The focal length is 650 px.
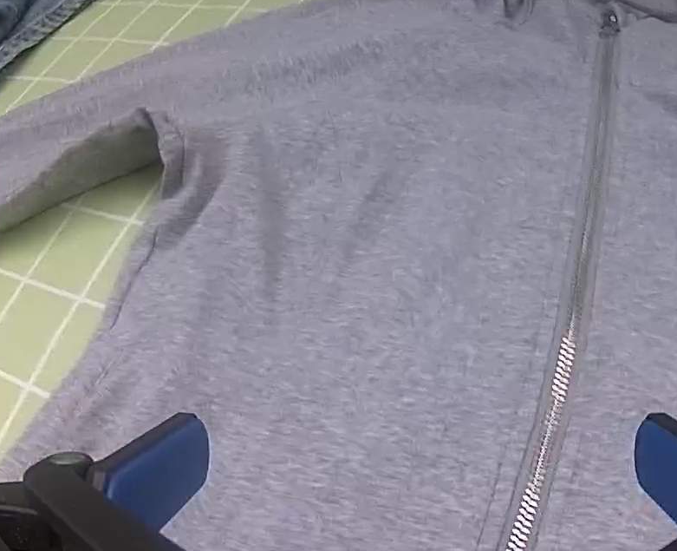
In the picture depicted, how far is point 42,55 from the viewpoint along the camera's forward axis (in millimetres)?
430

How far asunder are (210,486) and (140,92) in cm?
24.4

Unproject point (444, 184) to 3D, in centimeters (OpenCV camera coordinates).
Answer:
(4.7, -4.1, 29.1)

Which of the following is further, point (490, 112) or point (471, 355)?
point (490, 112)

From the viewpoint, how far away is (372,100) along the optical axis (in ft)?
1.09

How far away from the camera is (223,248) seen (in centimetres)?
28.8

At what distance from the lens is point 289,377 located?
0.25m

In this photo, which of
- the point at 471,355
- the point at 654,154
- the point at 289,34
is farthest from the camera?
the point at 289,34

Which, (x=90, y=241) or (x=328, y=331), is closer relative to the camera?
(x=328, y=331)

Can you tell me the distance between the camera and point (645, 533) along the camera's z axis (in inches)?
7.49

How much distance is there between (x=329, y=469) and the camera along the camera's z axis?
0.22m

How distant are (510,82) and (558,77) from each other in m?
0.03

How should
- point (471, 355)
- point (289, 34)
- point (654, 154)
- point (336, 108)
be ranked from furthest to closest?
point (289, 34) > point (336, 108) > point (654, 154) > point (471, 355)

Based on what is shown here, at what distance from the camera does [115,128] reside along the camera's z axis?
0.31 meters

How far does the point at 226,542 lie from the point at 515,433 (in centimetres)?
10.9

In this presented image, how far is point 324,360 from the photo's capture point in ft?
0.82

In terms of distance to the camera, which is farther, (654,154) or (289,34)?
(289,34)

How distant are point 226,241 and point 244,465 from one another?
104mm

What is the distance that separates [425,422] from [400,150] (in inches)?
5.34

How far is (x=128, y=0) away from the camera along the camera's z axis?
0.46 metres

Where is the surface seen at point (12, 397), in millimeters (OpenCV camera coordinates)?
(-146, 54, 262)

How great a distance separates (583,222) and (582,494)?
12.2cm

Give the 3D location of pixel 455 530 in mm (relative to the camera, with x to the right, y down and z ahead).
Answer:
(37, 85, 203)
